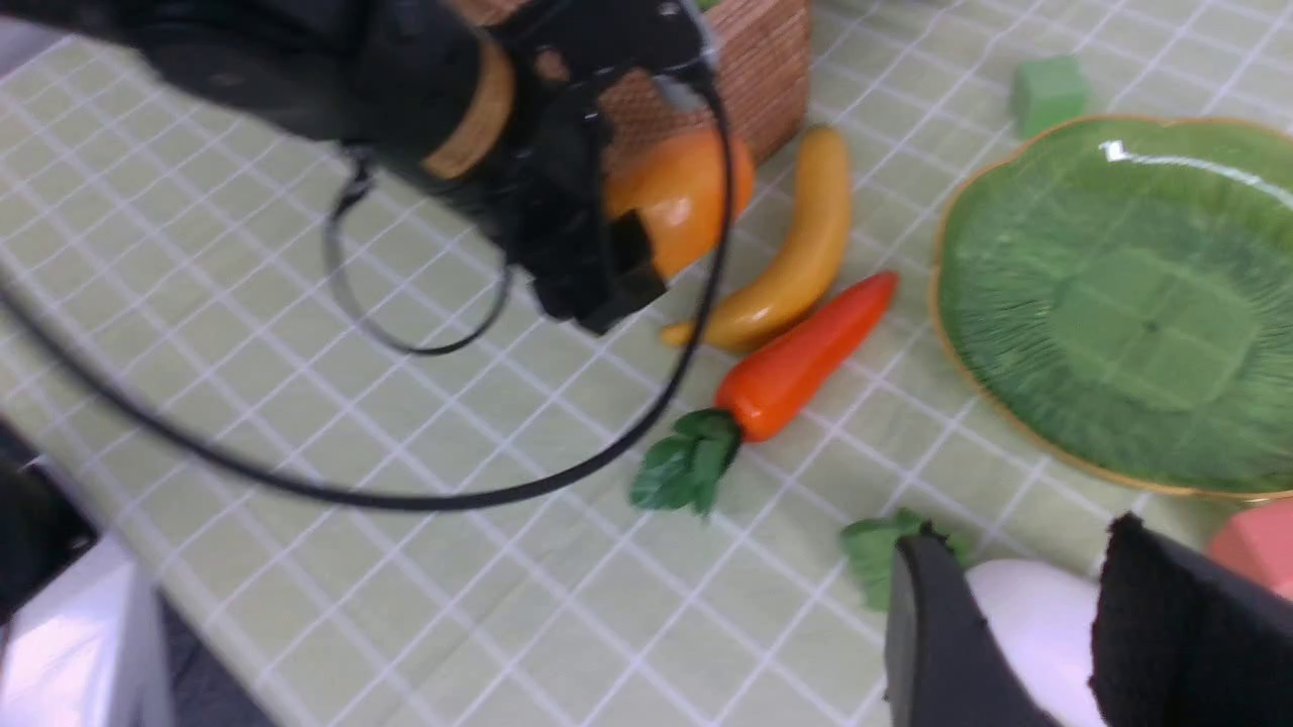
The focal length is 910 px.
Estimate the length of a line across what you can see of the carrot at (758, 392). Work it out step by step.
Actual span ≈ 17.6 cm
Endpoints: (655, 508), (855, 284)
Apparent span = √((855 − 655)² + (508 − 284)²) = 300 px
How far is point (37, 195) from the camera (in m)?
0.704
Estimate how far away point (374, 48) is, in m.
0.271
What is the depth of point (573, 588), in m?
0.470
